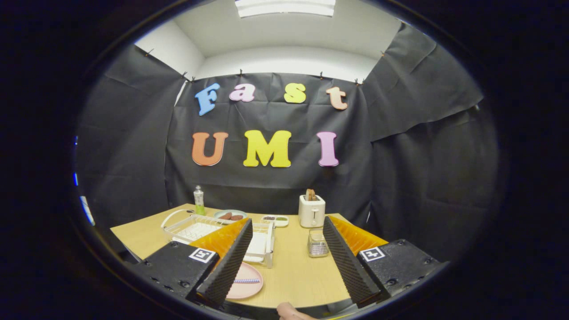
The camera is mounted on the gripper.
distance between the bottle located at 198,201 and the surface at 324,86: 146.7cm
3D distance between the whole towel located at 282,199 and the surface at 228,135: not in the image
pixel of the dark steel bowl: no dark steel bowl in view
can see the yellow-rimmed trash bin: no
white toaster in view: yes
